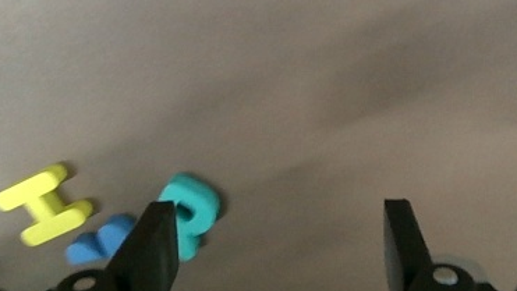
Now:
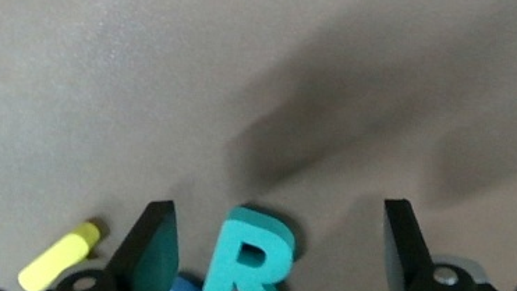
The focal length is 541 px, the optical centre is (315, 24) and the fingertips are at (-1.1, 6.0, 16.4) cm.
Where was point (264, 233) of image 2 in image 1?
[196, 197]
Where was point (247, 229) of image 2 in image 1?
[183, 193]
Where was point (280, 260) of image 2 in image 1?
[205, 218]
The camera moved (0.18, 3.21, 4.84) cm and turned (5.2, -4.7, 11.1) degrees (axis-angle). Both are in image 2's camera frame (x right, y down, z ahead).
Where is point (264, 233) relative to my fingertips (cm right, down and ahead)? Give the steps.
Same point in image 1: (196, 197)
Lens distortion: small
Without the rotation = (196, 197) rotated by (-5.2, 4.7, -11.1) degrees = (279, 266)
Disparity in y = 266 - 233 = 33 px
Pixels from centre = 266 - 24 = 242 px
Depth = (focal length × move down - pixels from centre × move ahead) / disparity = (541 × 3.21 - 242 × 4.84) / 33 = (1736.61 - 1171.28) / 33 = 565.33 / 33 = 17.1 cm
Right of the camera = (x - centre x) × depth / focal length = (264 - 315) × 17.1 / 541 = -1.6 cm
Down from the camera = (y - centre y) × depth / focal length = (233 - 24) × 17.1 / 541 = 6.6 cm
From the fingertips = (right, down, depth) - fingertips = (-1.6, 6.6, 17.1) - (-1.1, 6.0, 16.4) = (-0.5, 0.6, 0.7) cm
Between the fingers? maybe
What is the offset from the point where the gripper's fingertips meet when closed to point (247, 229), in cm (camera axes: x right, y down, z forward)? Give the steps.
Same point in image 1: (183, 193)
Lens distortion: small
Without the rotation = (183, 193) rotated by (-5.2, 4.7, -11.1) degrees = (265, 264)
Disparity in y = 264 - 229 = 35 px
Pixels from centre = 264 - 24 = 240 px
Depth = (focal length × move down - pixels from centre × move ahead) / disparity = (541 × 3.21 - 240 × 4.84) / 35 = (1736.61 - 1161.6) / 35 = 575.01 / 35 = 16.4 cm
Right of the camera = (x - centre x) × depth / focal length = (247 - 315) × 16.4 / 541 = -2.1 cm
Down from the camera = (y - centre y) × depth / focal length = (229 - 24) × 16.4 / 541 = 6.2 cm
From the fingertips = (right, down, depth) - fingertips = (-2.1, 6.2, 16.4) - (-1.1, 6.0, 16.4) = (-1.0, 0.2, 0.0) cm
Between the fingers? yes
